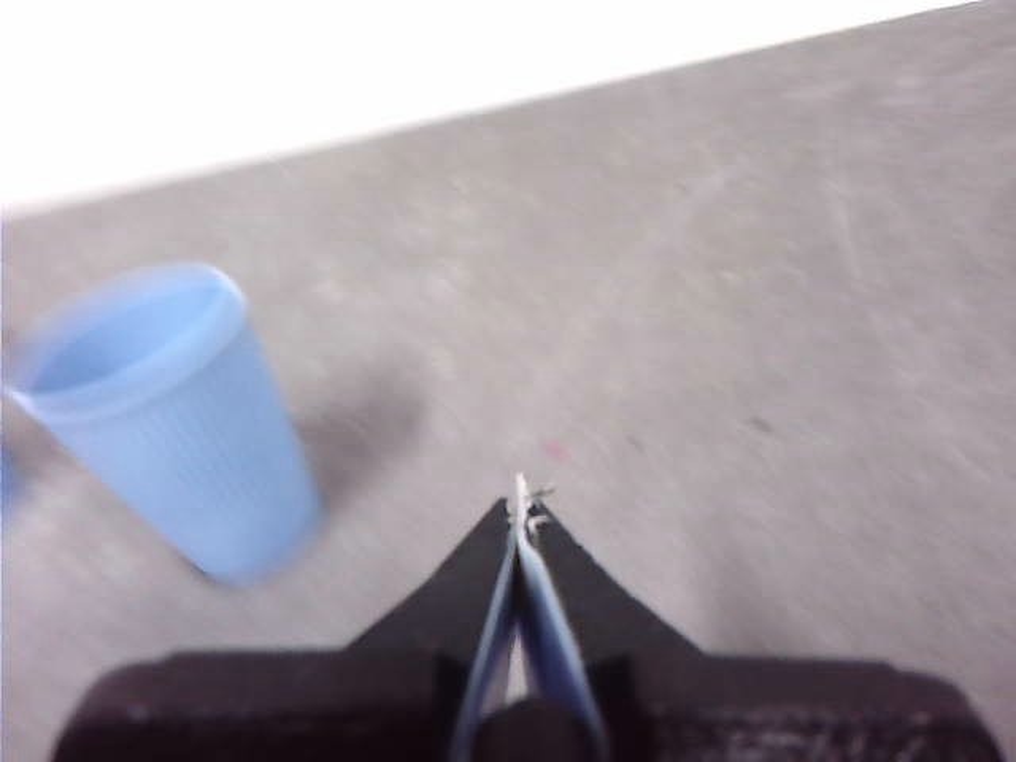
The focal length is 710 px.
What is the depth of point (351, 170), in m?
0.605
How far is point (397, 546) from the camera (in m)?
0.280
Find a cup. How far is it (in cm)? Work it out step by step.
Location: (216, 461)
Endpoints: (118, 493), (256, 342)
Size in the image = sqrt((256 - 118)^2 + (493 - 342)^2) = 205 px
Real size: about 7.2 cm
Depth = focal length * real size / size in the image = 710 * 7.2 / 205 = 24.9 cm
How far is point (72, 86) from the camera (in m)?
0.687
